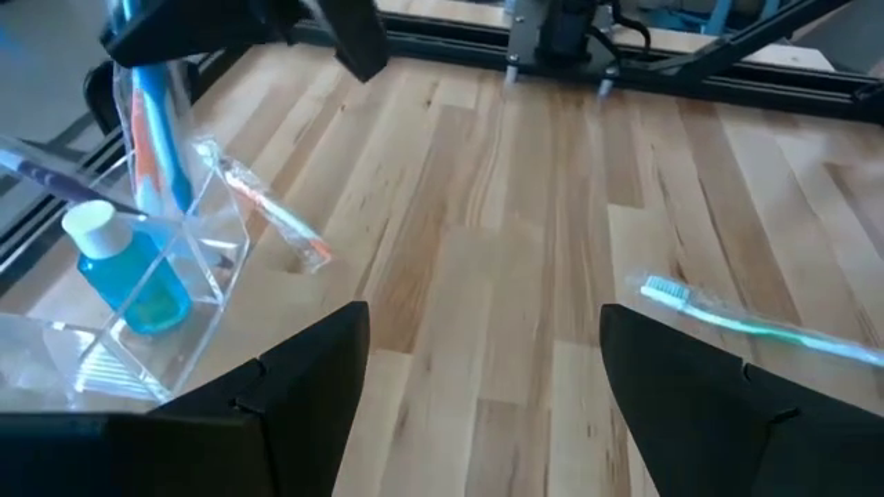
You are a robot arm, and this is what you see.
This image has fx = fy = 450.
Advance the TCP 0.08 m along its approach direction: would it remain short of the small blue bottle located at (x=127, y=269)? yes
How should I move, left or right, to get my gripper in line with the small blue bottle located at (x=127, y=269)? left
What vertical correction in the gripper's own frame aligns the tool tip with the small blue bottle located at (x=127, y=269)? 0.033 m down
